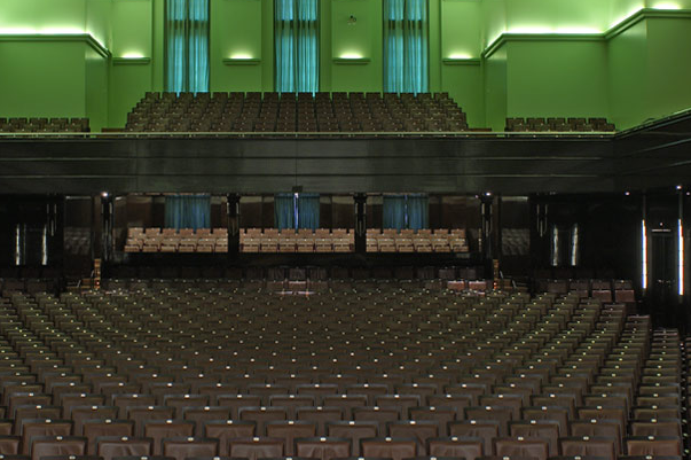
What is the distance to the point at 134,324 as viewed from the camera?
44.8 feet

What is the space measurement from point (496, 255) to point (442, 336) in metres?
9.47

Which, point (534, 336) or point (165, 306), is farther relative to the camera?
point (165, 306)

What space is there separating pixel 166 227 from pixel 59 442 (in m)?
17.5

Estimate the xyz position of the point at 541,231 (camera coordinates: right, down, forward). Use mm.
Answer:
(4869, 22, 21941)

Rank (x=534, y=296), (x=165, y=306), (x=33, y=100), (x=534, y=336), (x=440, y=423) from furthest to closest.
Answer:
(x=33, y=100) → (x=534, y=296) → (x=165, y=306) → (x=534, y=336) → (x=440, y=423)

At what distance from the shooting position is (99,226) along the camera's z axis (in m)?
21.1

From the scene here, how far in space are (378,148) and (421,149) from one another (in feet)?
3.18

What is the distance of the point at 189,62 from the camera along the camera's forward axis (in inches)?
1063

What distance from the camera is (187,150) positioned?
1963 centimetres

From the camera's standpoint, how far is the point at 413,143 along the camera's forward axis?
20.0 m

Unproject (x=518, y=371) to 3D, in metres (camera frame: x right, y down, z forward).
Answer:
(2.00, 1.64, 10.26)

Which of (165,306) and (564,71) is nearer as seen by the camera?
(165,306)

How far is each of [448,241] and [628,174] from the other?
5.24 m

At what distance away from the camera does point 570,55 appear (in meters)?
24.0

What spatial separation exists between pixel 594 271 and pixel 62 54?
15.0m

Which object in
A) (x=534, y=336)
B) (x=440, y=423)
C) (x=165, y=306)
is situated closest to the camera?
(x=440, y=423)

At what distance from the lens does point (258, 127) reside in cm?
2128

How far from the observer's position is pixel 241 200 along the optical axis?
23.2 metres

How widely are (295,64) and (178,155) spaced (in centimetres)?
862

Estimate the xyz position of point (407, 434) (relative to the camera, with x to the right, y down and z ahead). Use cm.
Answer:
(51, 170, 733)

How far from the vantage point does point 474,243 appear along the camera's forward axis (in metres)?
22.9

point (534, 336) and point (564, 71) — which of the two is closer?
point (534, 336)
